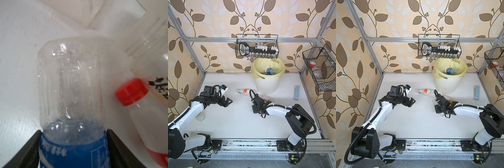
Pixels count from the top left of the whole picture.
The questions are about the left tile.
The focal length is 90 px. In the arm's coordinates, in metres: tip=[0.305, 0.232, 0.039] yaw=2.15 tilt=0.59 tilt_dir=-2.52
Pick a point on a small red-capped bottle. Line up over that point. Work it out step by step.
Small red-capped bottle: pixel (154, 123)
Spot straight below the gripper: (73, 125)
Offset right in the picture ≈ 0.077 m
Offset up in the picture ≈ 0.012 m
Picture right, in the arm's axes = (cos(yaw), sin(yaw)) = (cos(2.15), sin(2.15)) = (-0.547, 0.837)
Picture up, in the arm's axes = (-sin(yaw), cos(yaw)) = (-0.837, -0.547)
Move = offset right · picture right + offset up · picture up = 0.077 · (-0.547, 0.837) + 0.012 · (-0.837, -0.547) = (-0.052, 0.058) m
Goal = tip + move = (0.305, 0.232) + (-0.052, 0.058) = (0.253, 0.290) m
Length of the move = √((-0.052)² + 0.058²) = 0.078 m
Lined up to begin with (within 0.02 m)? 0.078 ≥ 0.02, so no
